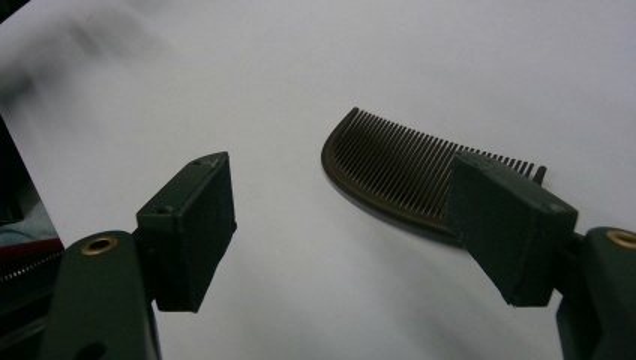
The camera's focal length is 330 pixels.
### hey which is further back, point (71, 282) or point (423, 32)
Point (423, 32)

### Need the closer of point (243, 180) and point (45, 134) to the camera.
Point (243, 180)

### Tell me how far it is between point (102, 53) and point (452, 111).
Approximately 33.4 cm

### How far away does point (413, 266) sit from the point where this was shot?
Approximately 14.7 cm

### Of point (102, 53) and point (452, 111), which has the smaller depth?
Point (452, 111)

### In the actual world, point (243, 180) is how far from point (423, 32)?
Approximately 15.0 cm

